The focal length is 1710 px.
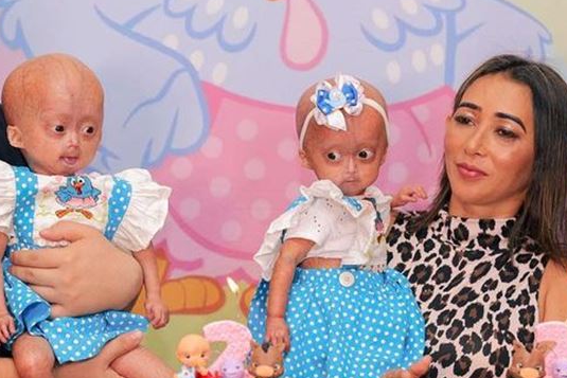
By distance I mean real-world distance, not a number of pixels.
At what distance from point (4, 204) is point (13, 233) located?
3.5 inches

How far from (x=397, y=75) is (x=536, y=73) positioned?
55cm

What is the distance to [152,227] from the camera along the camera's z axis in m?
3.63

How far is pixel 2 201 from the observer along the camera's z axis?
3360 mm

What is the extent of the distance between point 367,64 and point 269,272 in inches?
28.1

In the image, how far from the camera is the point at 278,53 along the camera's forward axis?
4211 mm

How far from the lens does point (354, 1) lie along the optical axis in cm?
423

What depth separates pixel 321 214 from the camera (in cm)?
369

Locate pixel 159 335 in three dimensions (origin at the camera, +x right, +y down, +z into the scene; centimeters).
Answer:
(-30, 36, 418)

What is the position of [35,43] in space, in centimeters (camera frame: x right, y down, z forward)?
(-60, -35, 414)

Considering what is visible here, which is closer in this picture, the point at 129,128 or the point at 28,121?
the point at 28,121

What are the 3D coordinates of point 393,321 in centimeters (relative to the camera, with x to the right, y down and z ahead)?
(23, 28, 365)

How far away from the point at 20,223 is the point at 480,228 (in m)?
1.02

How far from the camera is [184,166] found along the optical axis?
419 centimetres

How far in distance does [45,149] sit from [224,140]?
768mm

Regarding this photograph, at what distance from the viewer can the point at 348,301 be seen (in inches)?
144

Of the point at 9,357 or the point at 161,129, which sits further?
the point at 161,129

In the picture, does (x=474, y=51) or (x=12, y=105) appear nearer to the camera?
(x=12, y=105)

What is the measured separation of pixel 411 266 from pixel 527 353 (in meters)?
0.38

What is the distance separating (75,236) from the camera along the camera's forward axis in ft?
11.4

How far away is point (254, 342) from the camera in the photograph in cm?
360
